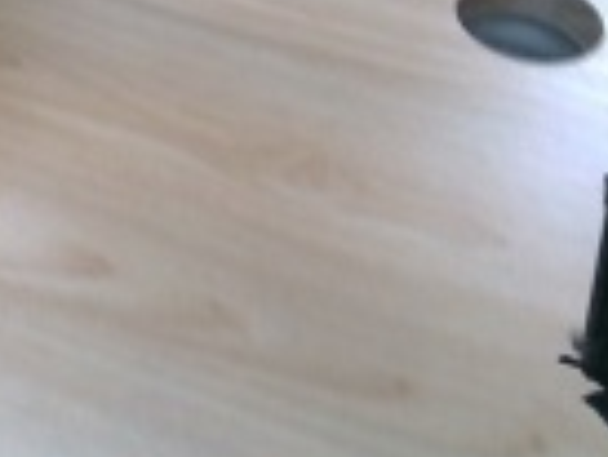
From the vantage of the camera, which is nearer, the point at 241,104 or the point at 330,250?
the point at 330,250

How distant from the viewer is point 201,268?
269 millimetres

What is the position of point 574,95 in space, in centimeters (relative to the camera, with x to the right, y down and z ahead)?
(8.5, -4.4, 33.1)

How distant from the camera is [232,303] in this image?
26.3 cm

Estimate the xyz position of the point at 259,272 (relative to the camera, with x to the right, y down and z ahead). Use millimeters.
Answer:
(-13, 12, 271)

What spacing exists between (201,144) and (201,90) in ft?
0.080

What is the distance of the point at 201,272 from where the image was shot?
0.268m

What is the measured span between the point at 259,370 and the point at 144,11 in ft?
0.485

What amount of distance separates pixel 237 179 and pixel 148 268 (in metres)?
0.043

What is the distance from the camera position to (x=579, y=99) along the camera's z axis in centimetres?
33.0

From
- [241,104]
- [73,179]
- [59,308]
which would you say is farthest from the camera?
[241,104]

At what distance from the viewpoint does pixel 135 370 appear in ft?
0.808

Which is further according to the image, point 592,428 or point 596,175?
point 596,175

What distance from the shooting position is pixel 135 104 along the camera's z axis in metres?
0.306

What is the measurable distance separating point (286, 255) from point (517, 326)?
62 millimetres

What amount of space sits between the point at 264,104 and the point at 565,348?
11.4 cm

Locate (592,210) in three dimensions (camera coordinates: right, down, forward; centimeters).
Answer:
(8.1, -0.6, 30.0)

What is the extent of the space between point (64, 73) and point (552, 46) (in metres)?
0.173

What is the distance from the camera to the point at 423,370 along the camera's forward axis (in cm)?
25.9

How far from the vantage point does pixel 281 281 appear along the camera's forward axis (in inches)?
10.61

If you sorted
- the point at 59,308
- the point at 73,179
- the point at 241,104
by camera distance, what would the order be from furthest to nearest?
the point at 241,104, the point at 73,179, the point at 59,308

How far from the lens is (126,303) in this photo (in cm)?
25.8

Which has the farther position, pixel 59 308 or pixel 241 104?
pixel 241 104
